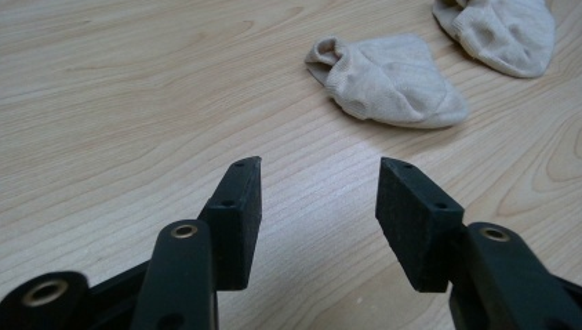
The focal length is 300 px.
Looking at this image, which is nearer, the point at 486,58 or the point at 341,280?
the point at 341,280

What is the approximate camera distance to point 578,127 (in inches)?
7.56

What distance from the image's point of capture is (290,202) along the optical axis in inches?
6.00

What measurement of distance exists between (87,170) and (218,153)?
0.227 ft

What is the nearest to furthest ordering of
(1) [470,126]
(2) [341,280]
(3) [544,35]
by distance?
(2) [341,280]
(1) [470,126]
(3) [544,35]

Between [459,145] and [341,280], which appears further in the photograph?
[459,145]

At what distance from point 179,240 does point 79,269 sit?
3.83 inches

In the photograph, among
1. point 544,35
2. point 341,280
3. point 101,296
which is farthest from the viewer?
point 544,35

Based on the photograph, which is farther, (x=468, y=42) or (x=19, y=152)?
(x=468, y=42)

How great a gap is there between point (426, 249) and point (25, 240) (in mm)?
167

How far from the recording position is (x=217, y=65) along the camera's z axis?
0.697 feet

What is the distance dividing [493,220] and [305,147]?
4.11 inches

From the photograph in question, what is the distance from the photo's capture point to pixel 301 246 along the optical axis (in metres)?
0.139

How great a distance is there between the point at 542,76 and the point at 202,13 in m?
0.272

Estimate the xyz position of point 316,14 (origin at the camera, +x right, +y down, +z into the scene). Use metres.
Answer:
(0.022, -0.131, 0.258)

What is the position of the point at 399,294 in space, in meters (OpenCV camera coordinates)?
(0.047, 0.056, 0.129)

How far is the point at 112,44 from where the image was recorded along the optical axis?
0.723 ft

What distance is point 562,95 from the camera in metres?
0.209

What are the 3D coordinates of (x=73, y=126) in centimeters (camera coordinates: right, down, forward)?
(-12.8, -2.3, 17.4)

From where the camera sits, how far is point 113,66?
20.6cm

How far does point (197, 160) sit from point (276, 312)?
3.47 inches

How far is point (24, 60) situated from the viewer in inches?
8.10

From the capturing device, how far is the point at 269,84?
0.665ft
